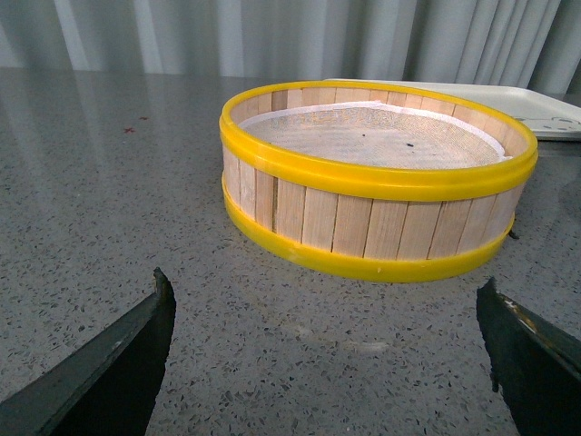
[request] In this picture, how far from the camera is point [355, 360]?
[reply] 6.3 inches
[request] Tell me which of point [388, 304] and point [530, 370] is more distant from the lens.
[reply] point [388, 304]
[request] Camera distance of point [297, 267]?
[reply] 8.3 inches
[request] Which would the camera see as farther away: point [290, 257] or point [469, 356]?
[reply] point [290, 257]
